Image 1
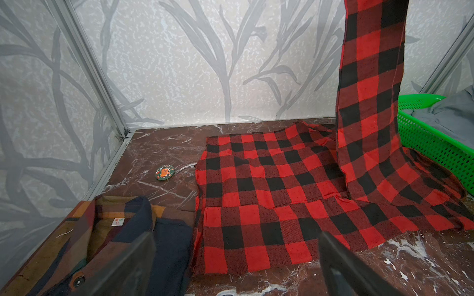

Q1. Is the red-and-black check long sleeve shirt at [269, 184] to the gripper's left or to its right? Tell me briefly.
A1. Looks like right.

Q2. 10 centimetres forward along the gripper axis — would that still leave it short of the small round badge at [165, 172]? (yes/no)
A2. yes

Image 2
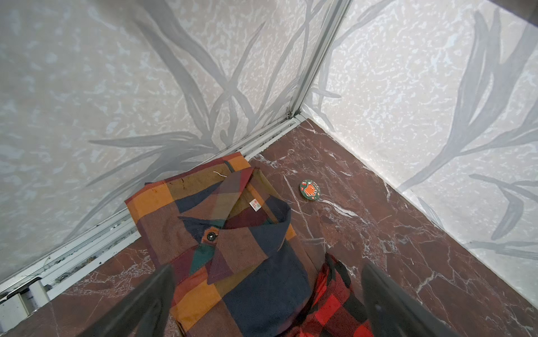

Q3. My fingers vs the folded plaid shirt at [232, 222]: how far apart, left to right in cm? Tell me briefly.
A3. 5.3 centimetres left, approximately.

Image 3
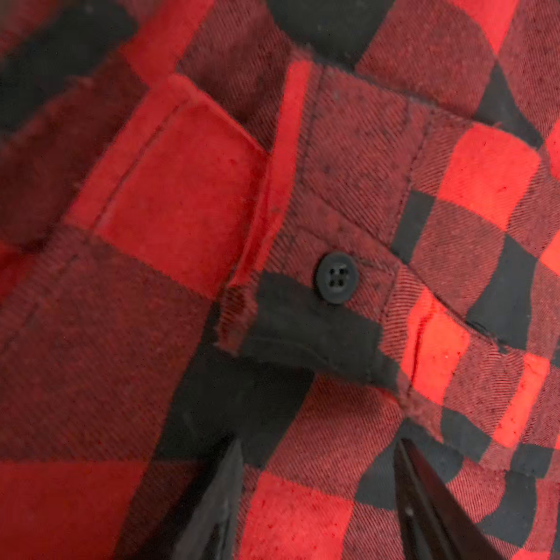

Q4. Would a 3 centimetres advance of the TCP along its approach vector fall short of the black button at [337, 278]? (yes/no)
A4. no

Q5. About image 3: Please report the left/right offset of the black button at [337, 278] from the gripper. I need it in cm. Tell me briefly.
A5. I'd say 0.7 centimetres right.

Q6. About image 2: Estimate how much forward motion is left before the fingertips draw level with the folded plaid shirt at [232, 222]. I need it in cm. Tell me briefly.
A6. 17.1 centimetres from the fingertips.

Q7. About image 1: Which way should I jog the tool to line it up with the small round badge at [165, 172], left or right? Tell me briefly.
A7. The answer is left.

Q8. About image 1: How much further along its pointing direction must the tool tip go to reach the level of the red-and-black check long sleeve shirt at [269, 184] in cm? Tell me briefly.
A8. That'd be 26.8 centimetres.

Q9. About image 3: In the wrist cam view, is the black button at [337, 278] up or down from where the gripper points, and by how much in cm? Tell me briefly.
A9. A correction of 4.9 centimetres up.

